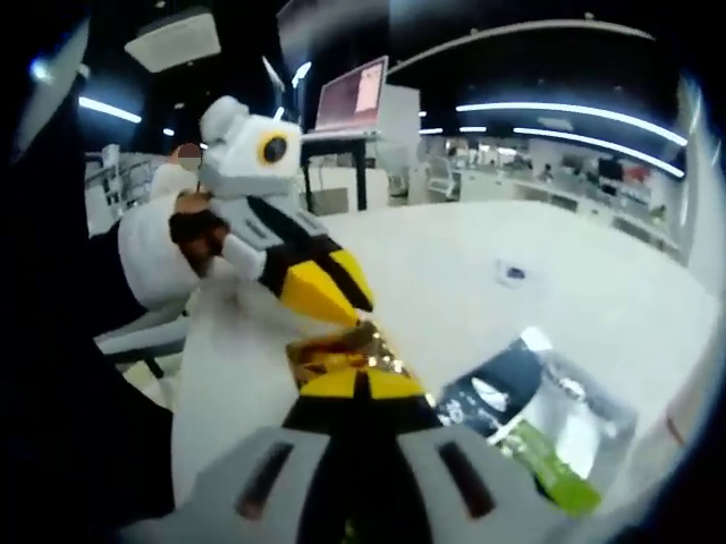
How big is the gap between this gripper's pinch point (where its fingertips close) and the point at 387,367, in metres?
0.006

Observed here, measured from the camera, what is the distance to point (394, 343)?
15.4cm

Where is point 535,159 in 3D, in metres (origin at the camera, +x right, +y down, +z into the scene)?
(3.561, -2.245, 3.532)

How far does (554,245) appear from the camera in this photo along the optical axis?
1.050ft

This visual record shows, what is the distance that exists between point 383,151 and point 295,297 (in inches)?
176.57

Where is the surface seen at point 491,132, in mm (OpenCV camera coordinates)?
(2767, -2924, 3925)

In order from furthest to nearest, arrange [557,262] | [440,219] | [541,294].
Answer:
[440,219] > [557,262] > [541,294]

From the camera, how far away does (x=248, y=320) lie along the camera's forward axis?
17.9 centimetres

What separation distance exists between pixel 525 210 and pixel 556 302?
0.561 metres

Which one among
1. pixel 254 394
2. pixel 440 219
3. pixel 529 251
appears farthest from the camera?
pixel 440 219

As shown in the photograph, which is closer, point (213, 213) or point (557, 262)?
point (213, 213)

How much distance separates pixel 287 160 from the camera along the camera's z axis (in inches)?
6.73

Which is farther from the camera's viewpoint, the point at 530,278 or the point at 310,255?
the point at 530,278

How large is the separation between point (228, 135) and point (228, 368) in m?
0.167

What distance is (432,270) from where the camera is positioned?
25.2cm

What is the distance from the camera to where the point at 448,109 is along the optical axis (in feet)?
13.723

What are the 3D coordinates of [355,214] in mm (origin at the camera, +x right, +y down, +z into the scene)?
(-14, -114, 497)

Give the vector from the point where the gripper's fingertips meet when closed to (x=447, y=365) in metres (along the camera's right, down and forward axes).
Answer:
(0.042, 0.005, 0.005)

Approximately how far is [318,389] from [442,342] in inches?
3.74

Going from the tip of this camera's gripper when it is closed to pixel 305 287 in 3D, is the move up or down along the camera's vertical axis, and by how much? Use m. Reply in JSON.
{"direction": "up", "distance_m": 0.044}

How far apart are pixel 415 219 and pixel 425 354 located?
34.9 cm

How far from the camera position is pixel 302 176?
150.0 cm

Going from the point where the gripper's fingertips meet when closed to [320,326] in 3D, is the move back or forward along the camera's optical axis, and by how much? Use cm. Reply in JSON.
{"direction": "forward", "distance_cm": 4.6}

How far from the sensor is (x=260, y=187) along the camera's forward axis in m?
0.171

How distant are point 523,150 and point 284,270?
5.455m

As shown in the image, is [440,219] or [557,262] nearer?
[557,262]

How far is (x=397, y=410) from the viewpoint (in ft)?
0.247
